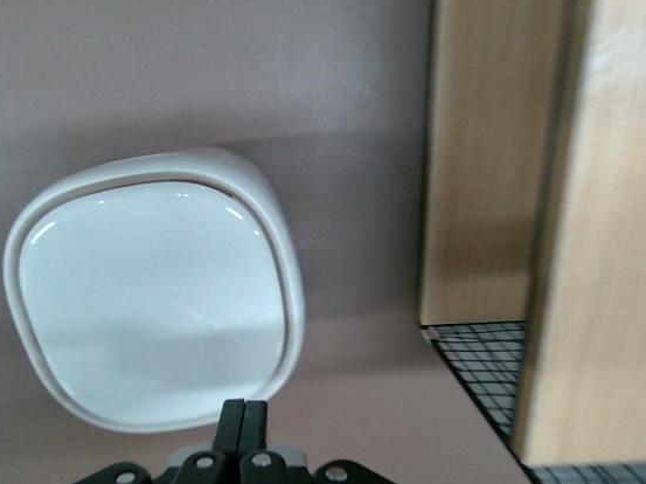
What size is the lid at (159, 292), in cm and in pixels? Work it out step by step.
True size ≈ 12.9 cm
Endpoints: (19, 330), (295, 257)
Apparent size = √((295 - 19)² + (330 - 257)²) = 285 px
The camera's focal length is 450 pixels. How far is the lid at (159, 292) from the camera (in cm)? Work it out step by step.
Distance from the camera = focal length × true size / apparent size = 450 × 12.9 / 285 = 20.4 cm
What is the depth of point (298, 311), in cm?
21.2
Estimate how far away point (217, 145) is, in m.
0.32
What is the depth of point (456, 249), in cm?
32.7
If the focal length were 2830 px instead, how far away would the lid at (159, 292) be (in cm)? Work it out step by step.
Distance from the camera = focal length × true size / apparent size = 2830 × 12.9 / 285 = 128.1 cm
